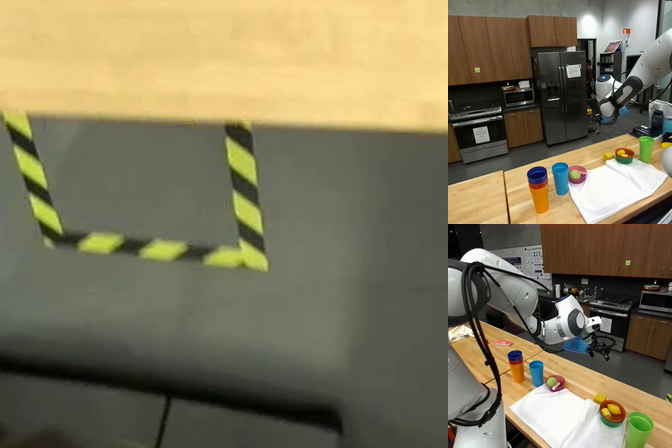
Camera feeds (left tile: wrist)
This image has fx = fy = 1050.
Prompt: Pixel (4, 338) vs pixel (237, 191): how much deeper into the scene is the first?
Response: 51 cm

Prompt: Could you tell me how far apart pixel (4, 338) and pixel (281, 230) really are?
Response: 82 cm

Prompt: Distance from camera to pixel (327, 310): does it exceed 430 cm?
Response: No

